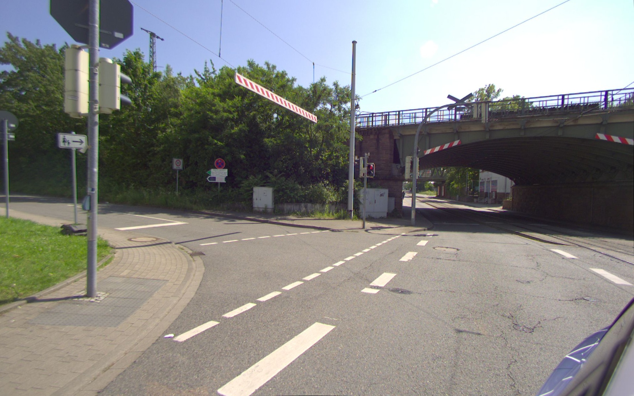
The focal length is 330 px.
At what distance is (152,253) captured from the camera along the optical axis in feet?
23.3

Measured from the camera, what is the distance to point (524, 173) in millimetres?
33645

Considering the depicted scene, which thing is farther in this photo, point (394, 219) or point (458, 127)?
point (458, 127)

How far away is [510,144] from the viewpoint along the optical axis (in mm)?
22714

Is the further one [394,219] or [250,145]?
[250,145]

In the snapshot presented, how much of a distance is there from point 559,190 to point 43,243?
33.7m

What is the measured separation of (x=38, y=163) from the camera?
31.2 metres

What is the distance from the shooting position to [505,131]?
1903 centimetres

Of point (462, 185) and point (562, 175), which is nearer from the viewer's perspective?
point (562, 175)

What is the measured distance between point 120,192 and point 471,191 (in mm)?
62913

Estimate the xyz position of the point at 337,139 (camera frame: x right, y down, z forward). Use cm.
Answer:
(164, -353, 2205)

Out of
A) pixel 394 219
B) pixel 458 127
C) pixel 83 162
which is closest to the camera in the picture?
pixel 394 219

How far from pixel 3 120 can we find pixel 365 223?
1423 centimetres

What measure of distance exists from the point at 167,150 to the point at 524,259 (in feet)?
71.0

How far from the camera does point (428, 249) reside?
9.39 meters

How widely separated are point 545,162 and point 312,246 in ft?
85.1

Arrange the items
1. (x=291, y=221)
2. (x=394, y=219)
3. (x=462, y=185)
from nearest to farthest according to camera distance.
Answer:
(x=291, y=221) < (x=394, y=219) < (x=462, y=185)

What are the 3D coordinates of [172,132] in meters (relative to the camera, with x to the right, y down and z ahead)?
(-9.44, -4.02, 22.09)

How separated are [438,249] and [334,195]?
10652 mm

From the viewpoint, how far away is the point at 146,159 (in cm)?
2369

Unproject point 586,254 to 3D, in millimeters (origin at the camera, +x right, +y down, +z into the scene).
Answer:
(7416, 1588, 8887)

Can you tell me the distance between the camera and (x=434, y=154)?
23809mm

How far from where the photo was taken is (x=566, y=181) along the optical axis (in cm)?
2706
